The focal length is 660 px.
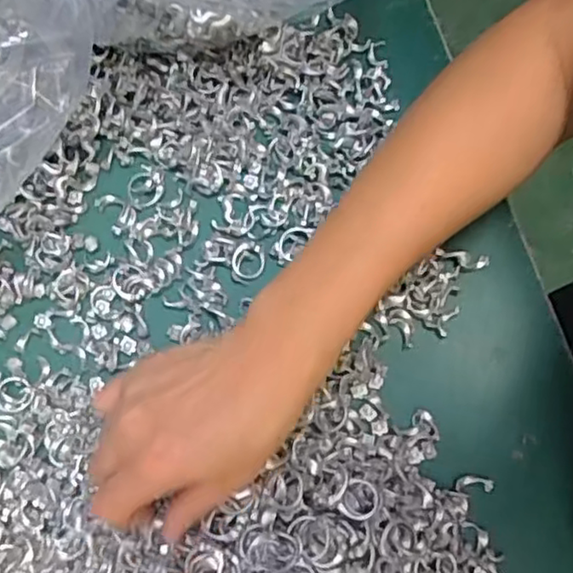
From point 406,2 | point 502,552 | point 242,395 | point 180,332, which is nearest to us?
point 242,395

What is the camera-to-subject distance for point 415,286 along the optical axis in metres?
0.384

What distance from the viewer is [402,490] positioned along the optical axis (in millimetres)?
344

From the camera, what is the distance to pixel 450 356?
37.4cm

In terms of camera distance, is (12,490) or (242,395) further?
(12,490)

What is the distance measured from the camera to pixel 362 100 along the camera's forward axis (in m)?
0.424

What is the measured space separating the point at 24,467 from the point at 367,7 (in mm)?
358

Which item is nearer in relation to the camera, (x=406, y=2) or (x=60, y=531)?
(x=60, y=531)

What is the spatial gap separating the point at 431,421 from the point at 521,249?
0.117 meters

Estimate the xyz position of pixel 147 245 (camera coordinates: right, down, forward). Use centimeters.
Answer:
(-8.5, -2.5, 40.1)

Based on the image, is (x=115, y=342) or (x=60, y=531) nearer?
(x=60, y=531)

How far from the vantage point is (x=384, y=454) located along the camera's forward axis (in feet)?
1.167

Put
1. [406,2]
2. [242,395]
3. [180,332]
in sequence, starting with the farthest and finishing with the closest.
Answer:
[406,2], [180,332], [242,395]

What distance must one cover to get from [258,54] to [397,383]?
0.731ft

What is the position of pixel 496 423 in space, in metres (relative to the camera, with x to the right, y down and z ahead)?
(0.115, 0.076, 0.363)

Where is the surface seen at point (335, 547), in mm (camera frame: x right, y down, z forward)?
(24, 130, 322)

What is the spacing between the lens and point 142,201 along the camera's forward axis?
1.347 ft

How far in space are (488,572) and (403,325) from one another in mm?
138

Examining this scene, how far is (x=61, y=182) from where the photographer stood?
41.2 centimetres

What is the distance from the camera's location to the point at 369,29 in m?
0.439

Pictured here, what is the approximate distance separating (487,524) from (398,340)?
0.355 feet

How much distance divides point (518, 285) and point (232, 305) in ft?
0.549

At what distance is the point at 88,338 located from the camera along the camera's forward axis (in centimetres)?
38.5
